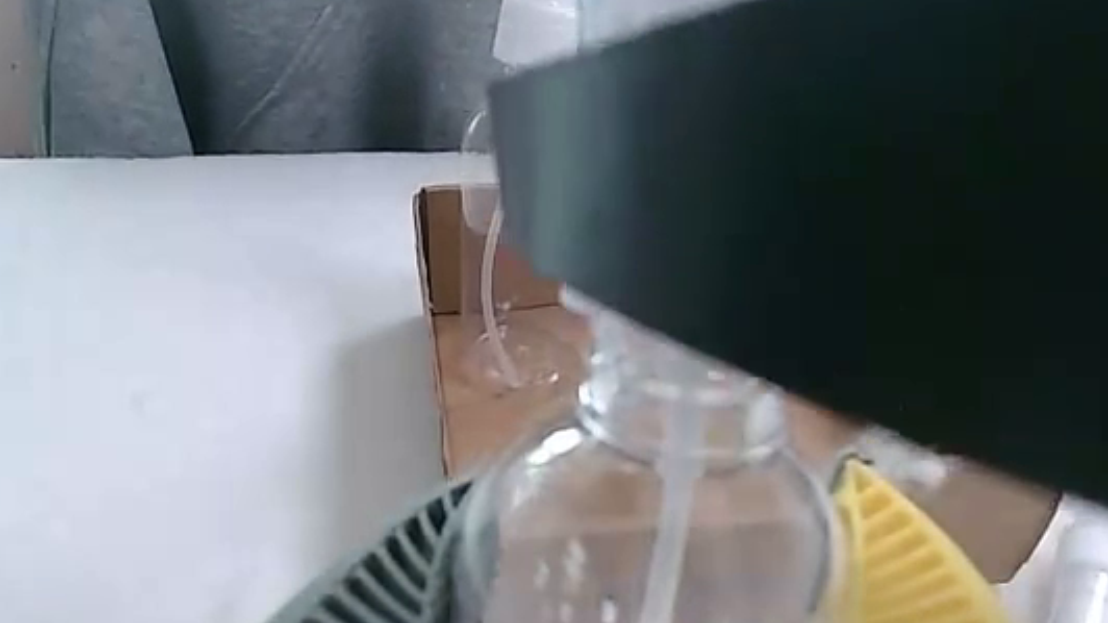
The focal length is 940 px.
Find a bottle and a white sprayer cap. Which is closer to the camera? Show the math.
Bottle: at (644, 563), depth ~ 10.4 cm
White sprayer cap: at (538, 19), depth ~ 26.9 cm
Depths: 10.4 < 26.9
Closer: bottle
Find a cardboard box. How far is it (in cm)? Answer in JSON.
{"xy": [1009, 511], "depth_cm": 25.5}
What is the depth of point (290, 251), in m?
0.452
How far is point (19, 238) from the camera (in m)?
0.453
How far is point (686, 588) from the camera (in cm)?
10.4
